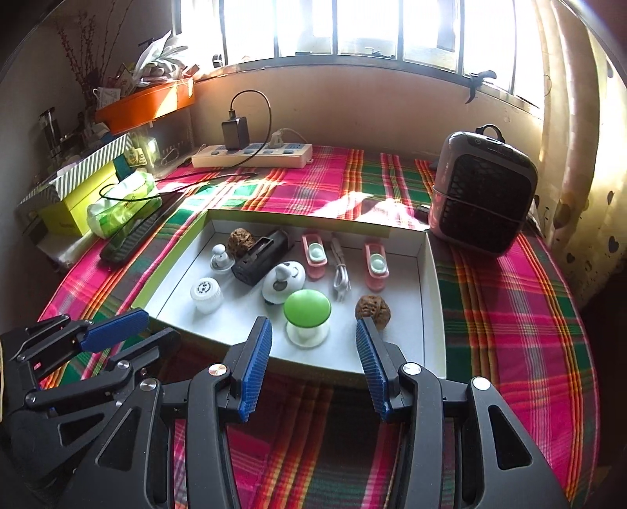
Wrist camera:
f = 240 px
The grey heater located at <482, 195> and the green-capped stand located at <307, 309> are twenty-one centimetres apart.
The surface at <212, 292> sits deeper in the scene than the green-capped stand located at <307, 309>, by three centimetres.
The surface at <298, 101> is at a depth of forty-seven centimetres.
Out of the grey heater located at <482, 195> and the surface at <158, 246>, the one further from the camera is the surface at <158, 246>.
From the lens, the surface at <113, 305> is about twenty centimetres away.
